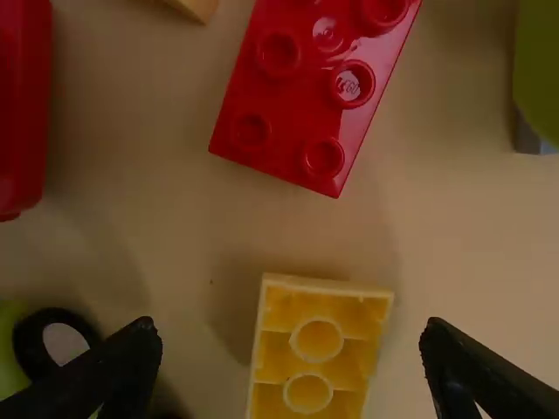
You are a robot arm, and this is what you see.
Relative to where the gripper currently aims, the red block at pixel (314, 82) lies 0.6cm to the right and 6.6cm up.
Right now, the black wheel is 6.2cm from the gripper tips.
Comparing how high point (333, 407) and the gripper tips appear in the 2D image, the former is lower.
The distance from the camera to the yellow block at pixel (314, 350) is 8.9cm.
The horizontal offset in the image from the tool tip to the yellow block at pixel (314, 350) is 0.7cm to the right.
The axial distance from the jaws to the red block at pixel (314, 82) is 0.9cm.
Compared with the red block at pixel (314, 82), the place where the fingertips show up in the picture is lower.
